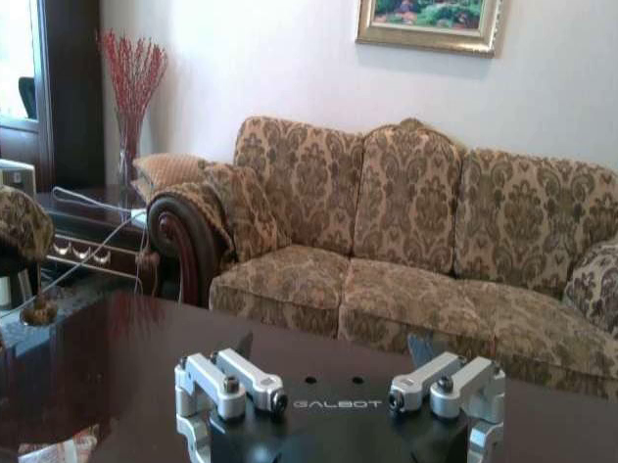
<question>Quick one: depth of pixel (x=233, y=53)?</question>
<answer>7.1 ft.</answer>
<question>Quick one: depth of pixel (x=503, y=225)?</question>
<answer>5.4 ft.</answer>
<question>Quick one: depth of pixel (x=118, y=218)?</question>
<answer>5.2 ft.</answer>
